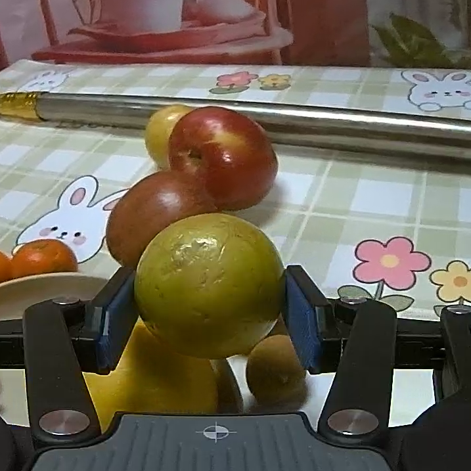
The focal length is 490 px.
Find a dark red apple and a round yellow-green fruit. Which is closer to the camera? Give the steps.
Dark red apple: at (219, 147), depth ≈ 29.4 cm
Round yellow-green fruit: at (208, 284), depth ≈ 12.5 cm
Depths: 12.5 < 29.4
Closer: round yellow-green fruit
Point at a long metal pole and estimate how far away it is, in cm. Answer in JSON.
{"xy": [424, 141], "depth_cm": 31.1}
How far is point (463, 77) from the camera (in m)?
0.42
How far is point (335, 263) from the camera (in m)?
0.26
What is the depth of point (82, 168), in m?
0.41
